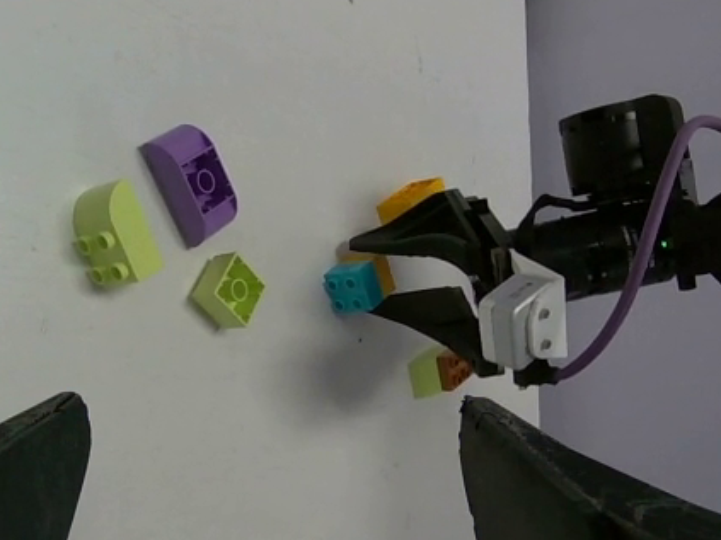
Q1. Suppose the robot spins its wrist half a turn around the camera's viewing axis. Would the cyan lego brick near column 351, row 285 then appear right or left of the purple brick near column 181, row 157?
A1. left

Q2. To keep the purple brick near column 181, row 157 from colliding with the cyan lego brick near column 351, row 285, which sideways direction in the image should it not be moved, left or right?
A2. right

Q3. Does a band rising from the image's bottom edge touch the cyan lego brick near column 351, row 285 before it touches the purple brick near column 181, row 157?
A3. yes

